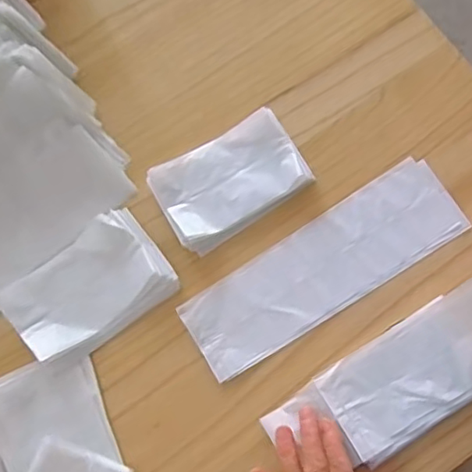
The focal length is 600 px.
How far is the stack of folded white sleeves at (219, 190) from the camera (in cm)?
54.4
